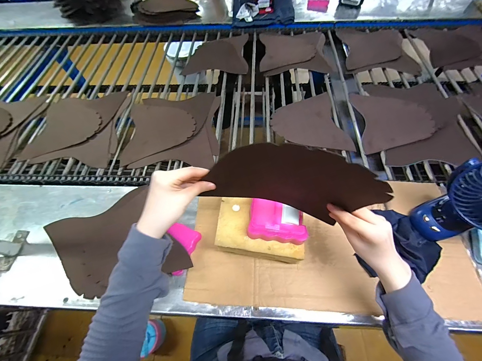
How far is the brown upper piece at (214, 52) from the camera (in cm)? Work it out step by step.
Edge pixels: (182, 71), (248, 70)
Physical span ≈ 29.1 cm
Span in the image = √((248 - 182)² + (71 - 70)²) = 66 px
Focal length ≈ 210 px
Depth = focal length · physical span / span in the image = 210 · 29.1 / 66 = 92.6 cm
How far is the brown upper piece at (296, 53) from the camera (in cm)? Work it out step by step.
Edge pixels: (259, 68), (333, 66)
Physical span ≈ 31.9 cm
Span in the image = √((333 - 259)² + (68 - 66)²) = 74 px
Depth = focal length · physical span / span in the image = 210 · 31.9 / 74 = 90.5 cm
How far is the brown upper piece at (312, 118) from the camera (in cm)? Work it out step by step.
Edge pixels: (272, 115), (355, 150)
Physical span ≈ 30.6 cm
Span in the image = √((355 - 272)² + (150 - 115)²) = 90 px
Depth = focal length · physical span / span in the image = 210 · 30.6 / 90 = 71.4 cm
